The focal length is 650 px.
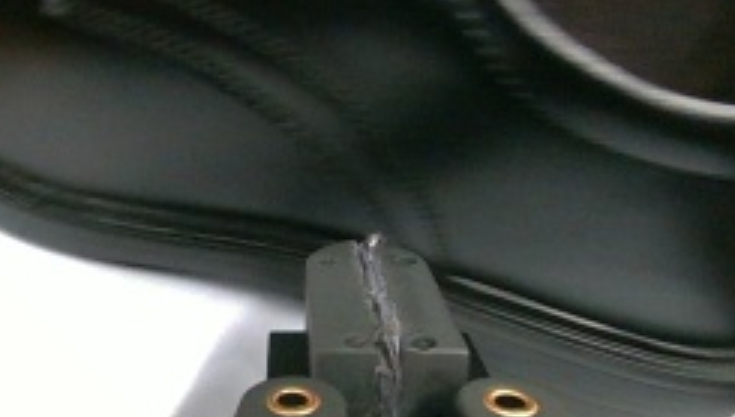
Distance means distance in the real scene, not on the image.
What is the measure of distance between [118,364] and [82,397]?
0.033 ft

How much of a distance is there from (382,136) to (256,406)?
0.070 metres

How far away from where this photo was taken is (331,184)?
4.78 inches

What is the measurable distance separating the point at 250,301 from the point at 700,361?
0.096 m

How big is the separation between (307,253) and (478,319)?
3.6 cm

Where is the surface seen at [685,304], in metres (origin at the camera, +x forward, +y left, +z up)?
(0.137, -0.064, -0.020)

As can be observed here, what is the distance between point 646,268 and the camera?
13.3cm

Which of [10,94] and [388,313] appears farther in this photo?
[10,94]

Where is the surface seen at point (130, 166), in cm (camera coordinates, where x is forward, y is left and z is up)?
(13.3, 5.0, 0.9)

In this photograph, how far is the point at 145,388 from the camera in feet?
0.438

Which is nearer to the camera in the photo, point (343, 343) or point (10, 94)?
point (343, 343)

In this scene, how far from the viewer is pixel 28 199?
0.145 metres

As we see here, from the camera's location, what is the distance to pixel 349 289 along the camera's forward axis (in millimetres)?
93

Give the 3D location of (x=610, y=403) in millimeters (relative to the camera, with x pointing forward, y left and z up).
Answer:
(135, -49, -40)

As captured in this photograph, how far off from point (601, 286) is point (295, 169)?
0.062 meters

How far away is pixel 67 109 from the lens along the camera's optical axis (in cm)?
14.0

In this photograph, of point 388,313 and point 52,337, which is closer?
point 388,313

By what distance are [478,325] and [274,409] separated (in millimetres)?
66

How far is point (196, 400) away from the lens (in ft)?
0.442

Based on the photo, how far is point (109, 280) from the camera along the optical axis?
0.479ft

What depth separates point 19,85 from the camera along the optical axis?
140mm
